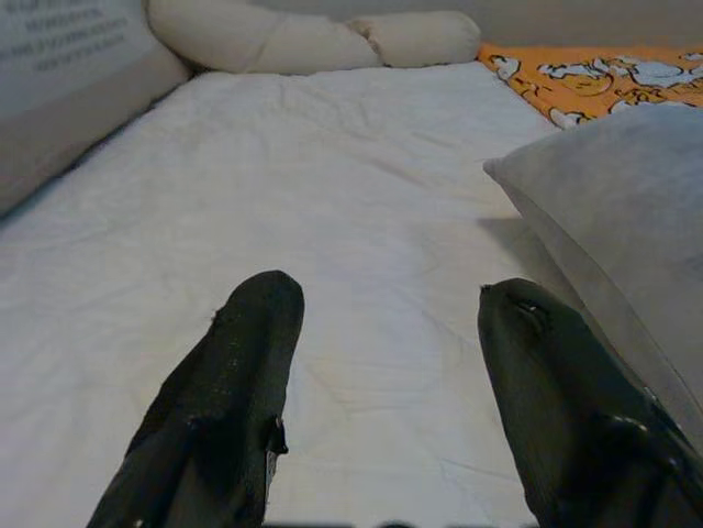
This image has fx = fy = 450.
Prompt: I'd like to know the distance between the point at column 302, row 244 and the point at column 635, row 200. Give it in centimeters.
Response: They're about 28.7cm apart.

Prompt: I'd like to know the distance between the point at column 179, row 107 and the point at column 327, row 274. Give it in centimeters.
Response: They're about 58.5cm apart.

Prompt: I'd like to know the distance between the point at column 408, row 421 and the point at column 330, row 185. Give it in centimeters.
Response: They're about 34.3cm apart.

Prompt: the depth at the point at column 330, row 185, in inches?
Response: Depth: 22.0in.

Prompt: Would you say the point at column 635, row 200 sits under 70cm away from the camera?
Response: Yes.

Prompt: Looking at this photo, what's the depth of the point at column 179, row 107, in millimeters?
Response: About 819mm.

